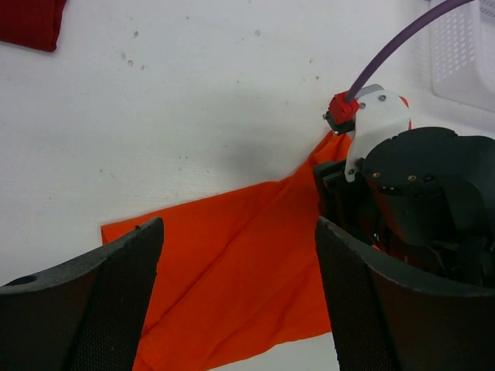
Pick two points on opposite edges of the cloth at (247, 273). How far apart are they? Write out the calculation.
True size ≈ 19.8 cm
Endpoints: (222, 194), (271, 346)
Apparent size = √((271 − 222)² + (346 − 194)²) = 160 px
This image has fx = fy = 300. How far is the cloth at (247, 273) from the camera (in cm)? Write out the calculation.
Depth = focal length × true size / apparent size = 300 × 19.8 / 160 = 37.1 cm
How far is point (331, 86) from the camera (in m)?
0.460
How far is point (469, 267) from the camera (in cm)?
17.4
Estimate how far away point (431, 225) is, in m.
0.177
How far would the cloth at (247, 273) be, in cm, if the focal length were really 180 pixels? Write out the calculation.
Depth = focal length × true size / apparent size = 180 × 19.8 / 160 = 22.3 cm
